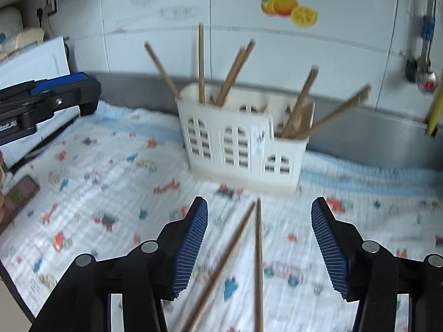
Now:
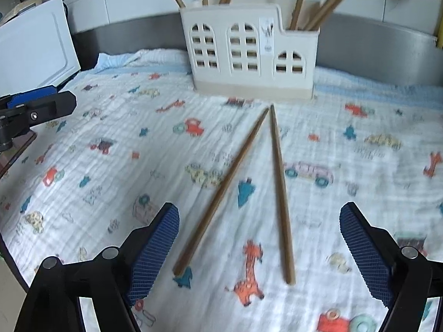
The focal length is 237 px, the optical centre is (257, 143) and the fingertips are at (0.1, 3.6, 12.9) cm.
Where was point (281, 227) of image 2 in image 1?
[256, 317]
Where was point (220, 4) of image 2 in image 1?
[216, 105]
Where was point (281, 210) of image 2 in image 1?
[257, 302]
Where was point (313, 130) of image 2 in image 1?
[292, 230]
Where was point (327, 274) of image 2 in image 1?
out of view
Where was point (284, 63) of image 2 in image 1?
[273, 164]
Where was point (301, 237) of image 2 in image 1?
[271, 327]
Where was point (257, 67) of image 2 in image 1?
[248, 165]
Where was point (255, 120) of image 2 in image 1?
[242, 216]
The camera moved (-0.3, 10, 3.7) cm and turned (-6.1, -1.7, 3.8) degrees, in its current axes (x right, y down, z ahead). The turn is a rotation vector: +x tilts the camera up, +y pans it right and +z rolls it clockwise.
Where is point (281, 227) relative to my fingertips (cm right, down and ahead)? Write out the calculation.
Same point in image 1: (256, 317)
Lens distortion: too large to triangulate
Depth by eye ≈ 19.3 cm
Right of the camera ≈ 2.0 cm
Down from the camera ≈ 7.2 cm
Offset = (right, down, depth) - fingertips = (2.0, 7.2, 19.3) - (0.1, 3.6, 12.9) = (1.9, 3.6, 6.4) cm
Would the fingertips close on that exact spot? no
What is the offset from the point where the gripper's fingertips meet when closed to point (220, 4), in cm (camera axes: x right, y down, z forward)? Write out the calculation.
Same point in image 1: (216, 105)
Lens distortion: too large to triangulate
Depth by eye ≈ 26.4 cm
Right of the camera ≈ -4.7 cm
Down from the camera ≈ -17.9 cm
Offset = (right, down, depth) - fingertips = (-4.7, -17.9, 26.4) - (0.1, 3.6, 12.9) = (-4.8, -21.5, 13.5) cm
Would the fingertips close on that exact spot? no
